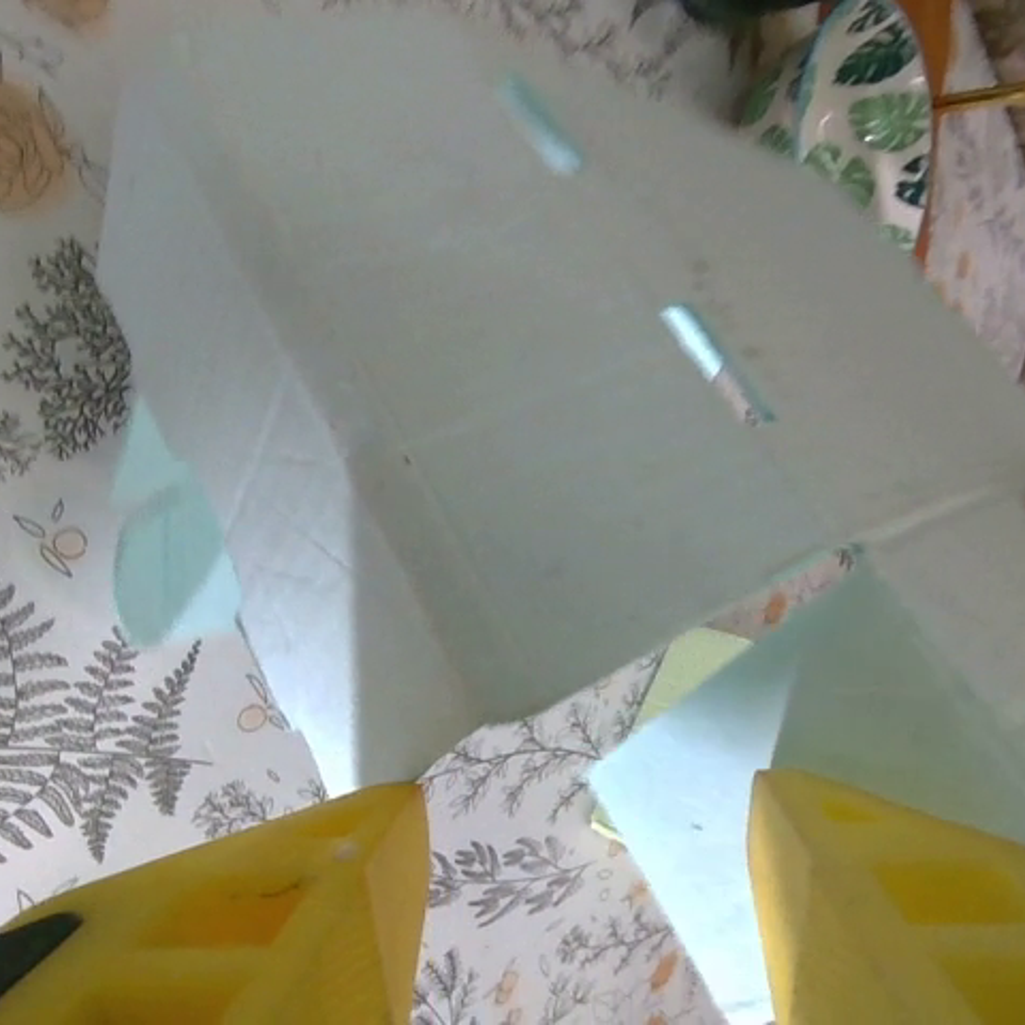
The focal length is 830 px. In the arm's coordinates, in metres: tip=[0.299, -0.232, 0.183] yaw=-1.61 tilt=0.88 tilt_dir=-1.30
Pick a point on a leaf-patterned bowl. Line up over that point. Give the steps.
Leaf-patterned bowl: pixel (844, 105)
Spot straight below the gripper: (71, 568)
Gap right in the picture: about 0.331 m
Gap up in the picture: about 0.153 m
Picture right, in the arm's axes = (cos(yaw), sin(yaw)) = (cos(-1.61), sin(-1.61)) = (-0.039, -0.999)
Picture up, in the arm's axes = (-sin(yaw), cos(yaw)) = (0.999, -0.039)
Move = gap right * picture right + gap up * picture up = 0.331 * (-0.039, -0.999) + 0.153 * (0.999, -0.039) = (0.140, -0.337) m
Target = tip + move = (0.299, -0.232) + (0.140, -0.337) = (0.439, -0.569) m
Distance to move = sqrt(0.140^2 + (-0.337)^2) = 0.365 m
Lined up before the move (within 0.02 m)? 0.365 >= 0.02, so no
